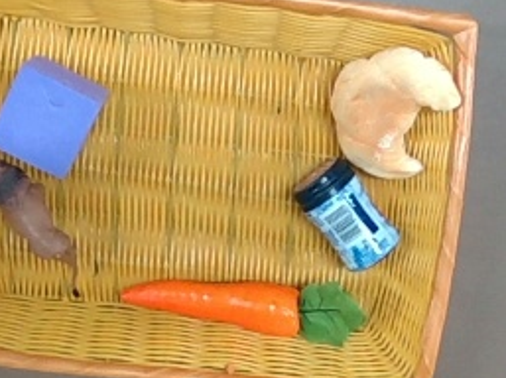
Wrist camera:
Is the blue-labelled can seen at (333, 197)'s width bigger than 3 cm? Reply YES or NO. YES
